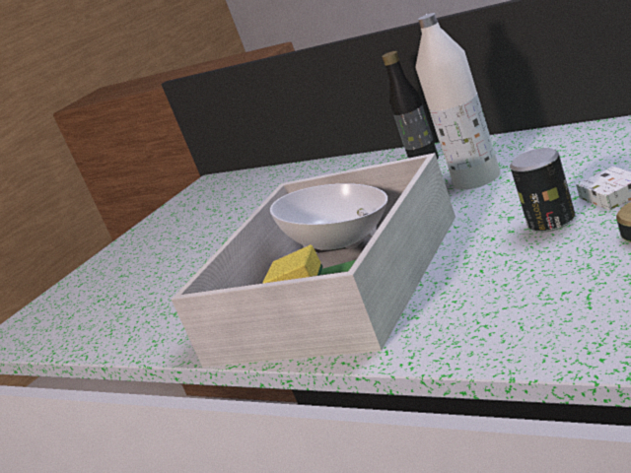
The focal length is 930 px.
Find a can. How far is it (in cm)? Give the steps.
Location: (542, 189)
Opposite edges: (531, 150), (554, 229)
Size in the image = sqrt((554 - 531)^2 + (229 - 150)^2) = 82 px
True size ≈ 12.5 cm
Depth = focal length * true size / size in the image = 930 * 12.5 / 82 = 141.8 cm
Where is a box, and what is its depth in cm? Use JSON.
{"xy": [606, 188], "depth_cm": 140.6}
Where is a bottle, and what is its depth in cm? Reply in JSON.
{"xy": [408, 110], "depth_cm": 181.8}
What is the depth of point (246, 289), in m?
1.293
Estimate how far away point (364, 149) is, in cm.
207.5
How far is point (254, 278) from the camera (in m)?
1.540
